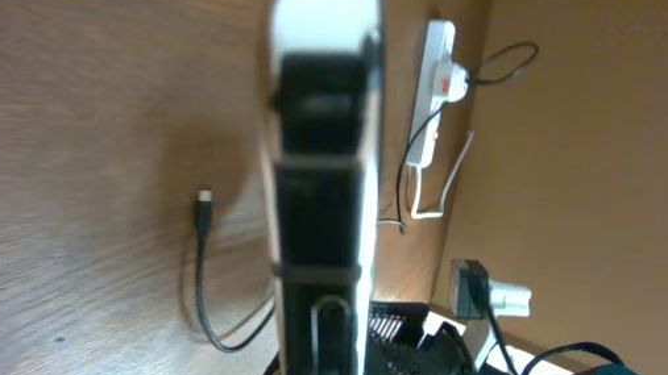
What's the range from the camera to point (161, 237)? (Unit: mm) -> 268 mm
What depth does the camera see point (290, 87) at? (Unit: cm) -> 4.4 cm
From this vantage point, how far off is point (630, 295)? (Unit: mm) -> 843 mm
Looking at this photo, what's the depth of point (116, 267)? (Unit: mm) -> 243 mm
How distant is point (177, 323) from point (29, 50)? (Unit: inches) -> 7.5 in
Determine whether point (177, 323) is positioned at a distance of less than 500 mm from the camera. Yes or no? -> yes
